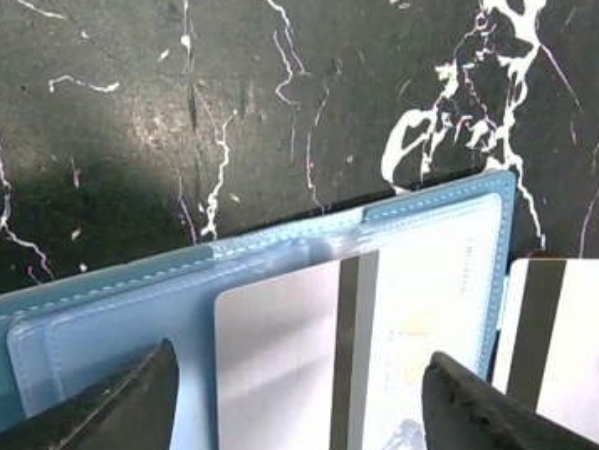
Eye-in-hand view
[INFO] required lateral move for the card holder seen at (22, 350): left
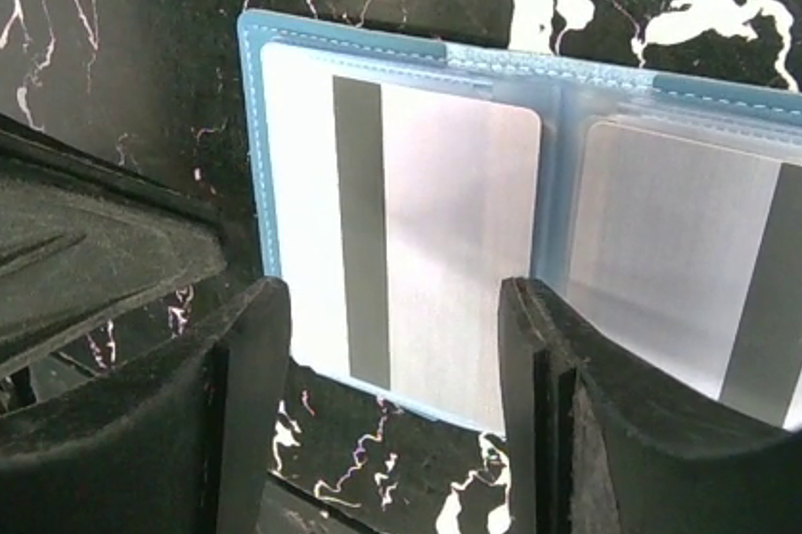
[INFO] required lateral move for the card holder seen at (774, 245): right
